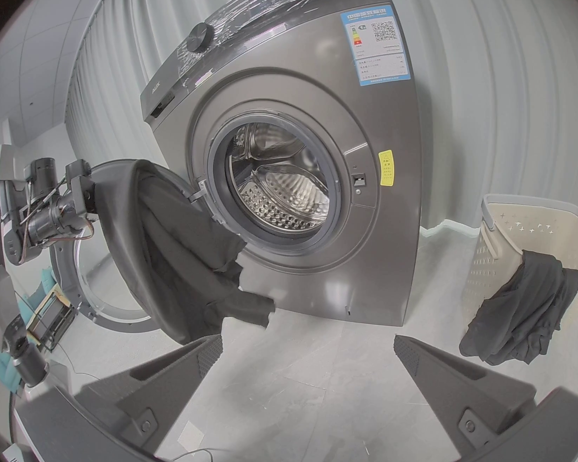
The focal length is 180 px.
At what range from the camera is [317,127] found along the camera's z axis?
0.267 meters

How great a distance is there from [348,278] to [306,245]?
0.428 feet

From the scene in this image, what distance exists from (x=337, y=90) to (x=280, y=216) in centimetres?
49.9

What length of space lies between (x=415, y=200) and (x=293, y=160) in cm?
46.7

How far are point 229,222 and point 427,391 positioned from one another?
20.44 inches

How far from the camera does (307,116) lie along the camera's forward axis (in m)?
0.263

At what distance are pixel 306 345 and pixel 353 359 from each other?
6.16 inches

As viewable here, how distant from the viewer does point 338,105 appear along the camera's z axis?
230 millimetres

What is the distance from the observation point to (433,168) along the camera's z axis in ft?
1.955

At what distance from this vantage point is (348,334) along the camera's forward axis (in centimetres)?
50.4

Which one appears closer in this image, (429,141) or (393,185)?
(393,185)

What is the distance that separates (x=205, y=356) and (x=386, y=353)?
540 mm

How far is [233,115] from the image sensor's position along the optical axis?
1.009 feet

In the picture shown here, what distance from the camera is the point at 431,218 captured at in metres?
0.703

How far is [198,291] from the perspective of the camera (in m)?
0.297

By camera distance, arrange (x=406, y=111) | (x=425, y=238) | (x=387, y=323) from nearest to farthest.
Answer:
(x=406, y=111) < (x=387, y=323) < (x=425, y=238)

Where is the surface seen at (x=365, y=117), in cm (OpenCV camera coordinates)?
(10.3, -16.2, 22.1)

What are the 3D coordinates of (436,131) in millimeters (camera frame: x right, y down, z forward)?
(553, -396, 524)

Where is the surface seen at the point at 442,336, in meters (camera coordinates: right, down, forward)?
(0.446, 0.303, 0.369)

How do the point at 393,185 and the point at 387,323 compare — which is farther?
the point at 387,323

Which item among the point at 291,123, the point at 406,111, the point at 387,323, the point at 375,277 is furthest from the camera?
the point at 387,323

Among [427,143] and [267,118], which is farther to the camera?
[427,143]

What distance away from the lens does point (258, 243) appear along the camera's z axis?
0.496 meters
